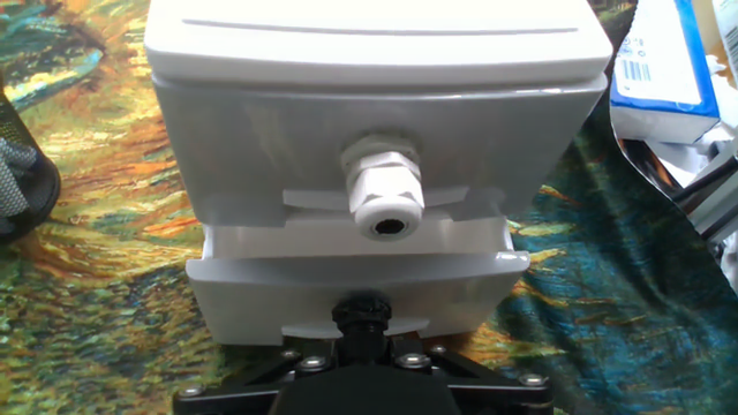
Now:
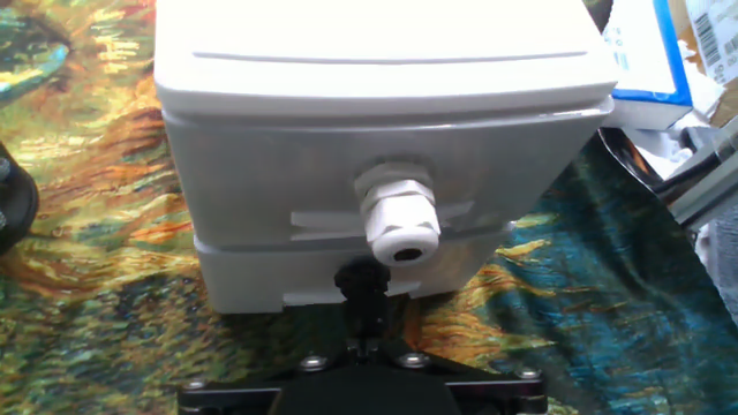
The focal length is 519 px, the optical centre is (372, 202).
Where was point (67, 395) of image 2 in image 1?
[70, 374]
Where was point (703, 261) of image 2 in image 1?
[730, 276]
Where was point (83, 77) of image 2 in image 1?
[113, 79]
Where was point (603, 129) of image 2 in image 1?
[625, 141]
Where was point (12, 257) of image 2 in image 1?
[30, 239]
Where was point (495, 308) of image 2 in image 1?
[504, 313]
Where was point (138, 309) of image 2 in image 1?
[147, 298]
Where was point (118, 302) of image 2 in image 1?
[128, 292]
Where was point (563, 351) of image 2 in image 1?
[574, 361]
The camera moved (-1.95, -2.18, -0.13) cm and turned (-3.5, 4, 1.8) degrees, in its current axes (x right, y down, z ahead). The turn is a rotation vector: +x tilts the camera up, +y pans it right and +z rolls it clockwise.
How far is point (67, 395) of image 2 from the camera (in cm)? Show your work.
Same point in image 1: (70, 374)
Lens distortion: small
Corrected for the turn = (70, 374) rotated by (3.5, -4, -1.8) degrees = (31, 356)
Shift in y = 356 - 395 = -39 px
Pixels from centre = 356 - 202 = 154 px
Depth = (focal length * move down - pixels from centre * move ahead) / shift = (519 * (-2.18) - 154 * (-0.13)) / (-39) = (-1131.42 - (-20.02)) / (-39) = -1111.4 / (-39) = 28.5 cm
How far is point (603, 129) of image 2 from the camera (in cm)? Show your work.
Same point in image 1: (625, 141)
Lens distortion: small
Corrected for the turn = (625, 141) rotated by (3.5, -4, -1.8) degrees = (581, 104)
Shift in y = 104 - 129 = -25 px
Pixels from centre = 104 - 202 = -98 px
Depth = (focal length * move down - pixels from centre * move ahead) / shift = (519 * (-2.18) - (-98) * (-0.13)) / (-25) = (-1131.42 - 12.74) / (-25) = -1144.16 / (-25) = 45.8 cm
